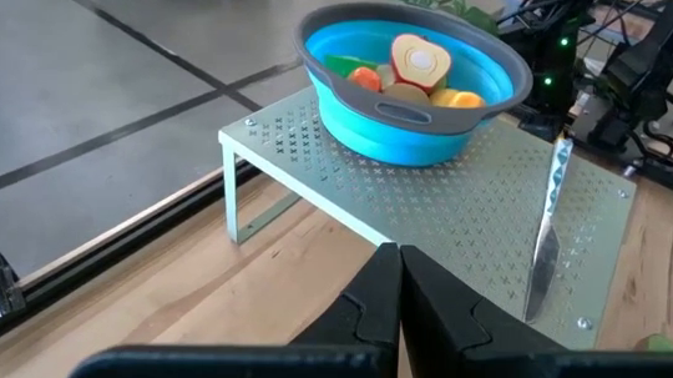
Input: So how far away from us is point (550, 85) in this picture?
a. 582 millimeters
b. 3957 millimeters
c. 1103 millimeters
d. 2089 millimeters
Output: a
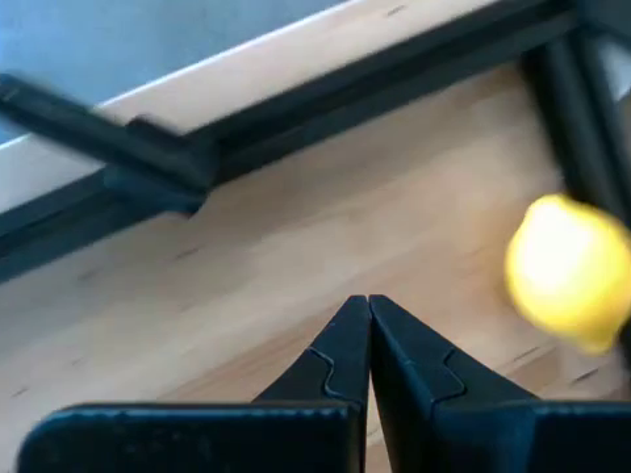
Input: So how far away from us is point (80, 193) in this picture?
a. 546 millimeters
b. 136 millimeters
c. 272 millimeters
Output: b
